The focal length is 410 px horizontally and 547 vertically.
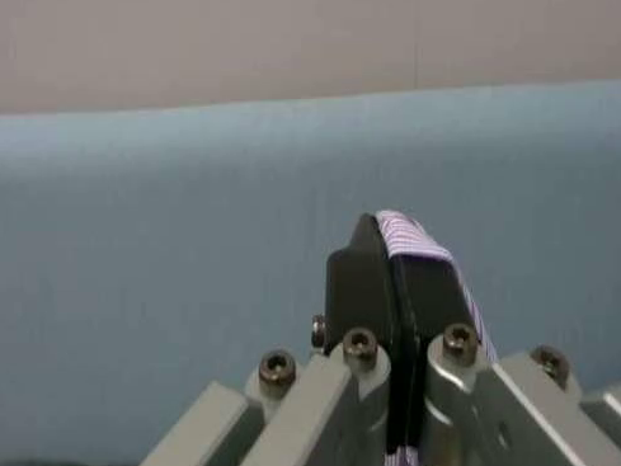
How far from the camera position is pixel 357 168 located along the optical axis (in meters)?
0.470

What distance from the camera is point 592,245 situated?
47.1 centimetres

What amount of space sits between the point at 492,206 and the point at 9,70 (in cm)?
66.0

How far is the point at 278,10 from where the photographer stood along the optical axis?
0.551 m

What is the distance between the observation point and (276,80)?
0.580m

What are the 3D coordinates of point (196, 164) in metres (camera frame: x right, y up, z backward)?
(-0.132, 0.059, -0.489)

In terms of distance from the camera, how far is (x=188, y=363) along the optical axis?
0.573 meters

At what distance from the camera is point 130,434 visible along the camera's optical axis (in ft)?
2.045

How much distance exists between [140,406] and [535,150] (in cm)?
58.2

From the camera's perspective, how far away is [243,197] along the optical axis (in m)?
0.492

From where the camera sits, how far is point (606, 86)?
0.453 m

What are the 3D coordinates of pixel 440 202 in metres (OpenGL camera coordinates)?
(0.150, 0.026, -0.471)

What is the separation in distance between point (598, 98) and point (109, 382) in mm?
685

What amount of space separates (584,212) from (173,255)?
1.629 ft

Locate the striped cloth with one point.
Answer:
(428,250)
